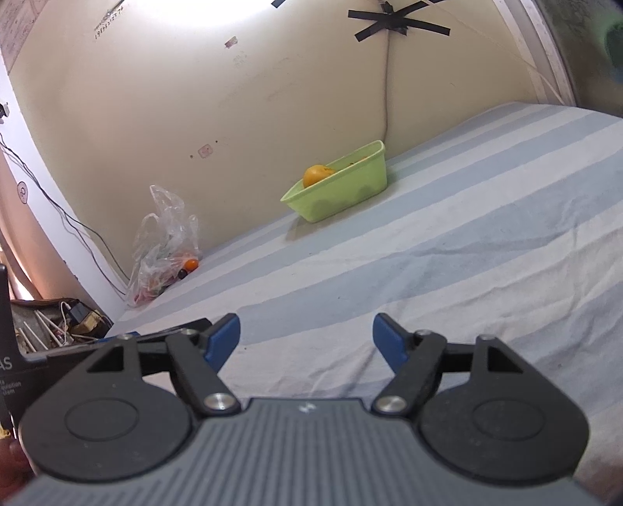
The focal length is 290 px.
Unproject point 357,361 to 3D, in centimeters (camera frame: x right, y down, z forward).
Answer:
(3.4, 7.3, 17.6)

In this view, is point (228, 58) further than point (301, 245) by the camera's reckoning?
Yes

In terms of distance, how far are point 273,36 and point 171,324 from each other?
582mm

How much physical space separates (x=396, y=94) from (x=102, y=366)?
61.0 cm

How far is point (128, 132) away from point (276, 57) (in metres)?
0.434

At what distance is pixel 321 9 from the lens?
0.432 m

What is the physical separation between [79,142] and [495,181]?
3.297 ft

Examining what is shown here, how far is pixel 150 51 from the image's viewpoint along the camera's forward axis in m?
0.504

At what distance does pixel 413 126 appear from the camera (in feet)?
1.739

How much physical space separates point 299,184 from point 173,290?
35.7cm

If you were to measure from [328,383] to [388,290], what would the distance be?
86 millimetres

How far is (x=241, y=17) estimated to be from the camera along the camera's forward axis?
0.456 metres

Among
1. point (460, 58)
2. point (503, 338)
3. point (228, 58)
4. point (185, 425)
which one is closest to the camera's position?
point (185, 425)

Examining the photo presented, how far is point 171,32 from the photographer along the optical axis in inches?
18.85

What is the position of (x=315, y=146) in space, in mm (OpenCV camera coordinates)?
(21, -219, 587)

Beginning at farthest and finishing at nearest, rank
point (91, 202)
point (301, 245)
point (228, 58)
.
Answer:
point (91, 202)
point (228, 58)
point (301, 245)

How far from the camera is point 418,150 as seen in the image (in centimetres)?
49.0

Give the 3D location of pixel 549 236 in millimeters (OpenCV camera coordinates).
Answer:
(172, -9, 150)

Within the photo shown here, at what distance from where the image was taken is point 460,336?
0.476 feet

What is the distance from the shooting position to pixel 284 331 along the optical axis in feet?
0.812

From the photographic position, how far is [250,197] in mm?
666

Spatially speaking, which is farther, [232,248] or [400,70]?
[232,248]

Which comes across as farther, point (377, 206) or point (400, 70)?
point (400, 70)
